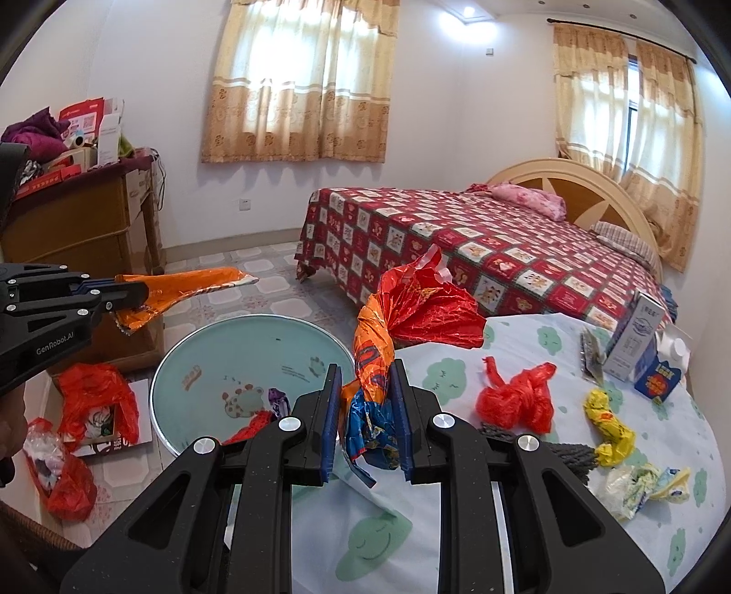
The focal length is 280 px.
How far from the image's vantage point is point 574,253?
93.3 centimetres

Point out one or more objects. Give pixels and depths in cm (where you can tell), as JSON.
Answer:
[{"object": "basin", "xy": [219, 347], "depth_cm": 33.3}, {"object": "yellow wrapper", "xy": [610, 427]}, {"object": "red plastic bag", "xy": [516, 400], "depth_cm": 20.4}, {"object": "cloud-print tablecloth", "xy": [457, 379], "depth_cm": 27.0}]

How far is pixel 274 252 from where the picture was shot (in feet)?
6.889

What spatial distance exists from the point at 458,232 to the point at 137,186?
1171 mm

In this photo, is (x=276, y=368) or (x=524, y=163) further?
(x=524, y=163)

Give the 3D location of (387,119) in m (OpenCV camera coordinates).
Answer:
(0.231, -1.594, 2.126)

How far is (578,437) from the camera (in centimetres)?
20.6

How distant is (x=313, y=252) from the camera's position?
4.897ft

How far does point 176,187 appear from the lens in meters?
1.561

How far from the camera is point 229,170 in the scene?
1.737 metres

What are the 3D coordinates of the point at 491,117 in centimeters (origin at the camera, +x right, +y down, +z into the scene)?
(136.6, -191.4, 227.2)

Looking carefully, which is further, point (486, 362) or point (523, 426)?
point (486, 362)

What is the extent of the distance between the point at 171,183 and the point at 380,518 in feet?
7.059

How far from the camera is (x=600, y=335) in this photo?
14.46 inches

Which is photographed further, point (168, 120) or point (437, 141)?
point (437, 141)

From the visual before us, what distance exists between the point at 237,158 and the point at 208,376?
1860 mm

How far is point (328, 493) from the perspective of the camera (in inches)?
7.91

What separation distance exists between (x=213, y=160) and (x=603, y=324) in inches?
84.48
